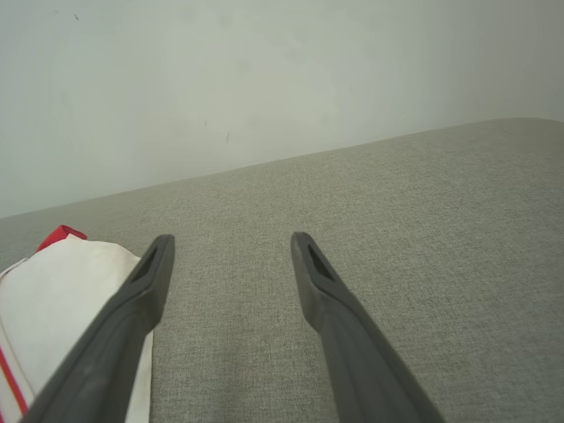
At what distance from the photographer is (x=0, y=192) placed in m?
0.52

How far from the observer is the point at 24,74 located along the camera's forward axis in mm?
419

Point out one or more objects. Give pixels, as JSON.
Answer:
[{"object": "white sleeve", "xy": [52, 296]}]

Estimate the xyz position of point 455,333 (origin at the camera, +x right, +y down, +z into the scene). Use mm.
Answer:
(89, 63, 160)

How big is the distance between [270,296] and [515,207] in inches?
7.52

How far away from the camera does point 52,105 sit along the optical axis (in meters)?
0.45

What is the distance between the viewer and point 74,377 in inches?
2.08

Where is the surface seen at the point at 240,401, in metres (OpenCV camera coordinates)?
(-0.021, 0.096, 0.145)

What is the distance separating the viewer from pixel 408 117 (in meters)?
0.50

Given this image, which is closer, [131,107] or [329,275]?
[329,275]

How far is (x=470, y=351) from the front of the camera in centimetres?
15.3

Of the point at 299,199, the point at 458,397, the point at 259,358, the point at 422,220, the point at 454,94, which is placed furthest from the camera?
the point at 454,94

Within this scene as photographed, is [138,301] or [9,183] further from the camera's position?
[9,183]

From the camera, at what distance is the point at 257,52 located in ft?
1.42

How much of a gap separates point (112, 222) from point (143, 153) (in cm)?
24.1

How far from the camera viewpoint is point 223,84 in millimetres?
454

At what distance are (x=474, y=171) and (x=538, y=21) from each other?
1.093ft
